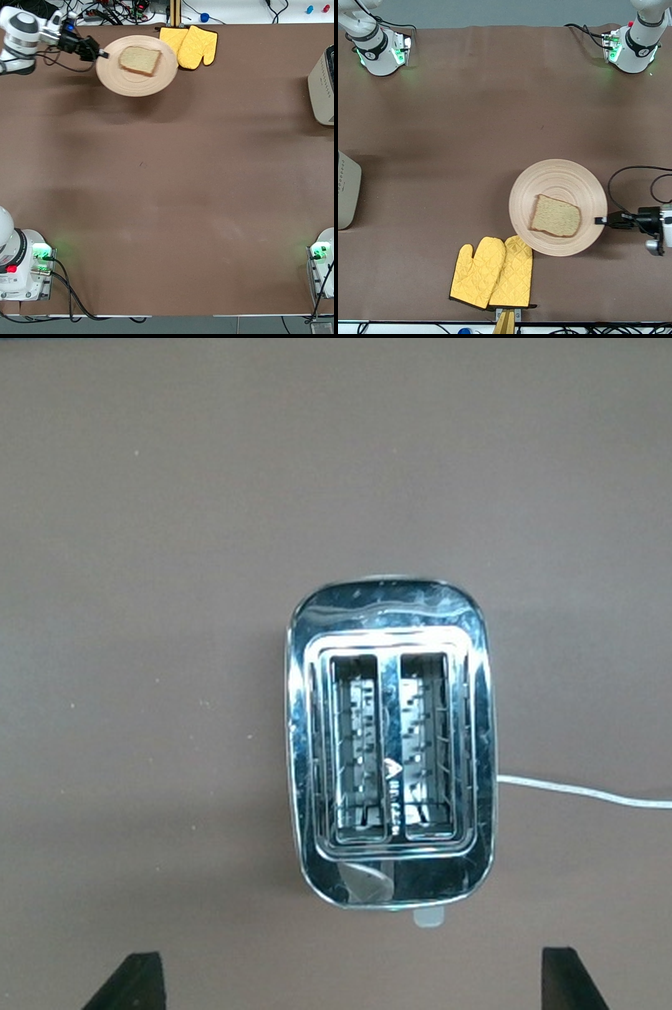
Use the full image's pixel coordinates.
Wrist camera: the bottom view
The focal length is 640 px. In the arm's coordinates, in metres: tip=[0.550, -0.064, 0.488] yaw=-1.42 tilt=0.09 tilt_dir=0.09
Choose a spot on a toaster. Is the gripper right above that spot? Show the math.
Toaster: at (391, 743)
Spot straight below the gripper: (376, 796)
Error right in the picture ≈ 0.012 m
Error up in the picture ≈ 0.041 m
Picture right, in the arm's axes = (cos(yaw), sin(yaw)) = (cos(-1.42), sin(-1.42)) = (0.150, -0.989)
Picture up, in the arm's axes = (-sin(yaw), cos(yaw)) = (0.989, 0.150)
Move = error right × picture right + error up × picture up = 0.012 × (0.150, -0.989) + 0.041 × (0.989, 0.150) = (0.042, -0.006) m
New position = tip + move = (0.550, -0.064) + (0.042, -0.006) = (0.592, -0.070) m
Distance to move = √(0.042² + (-0.006)²) = 0.042 m
Lined up (within 0.02 m)? 0.042 ≥ 0.02, so no
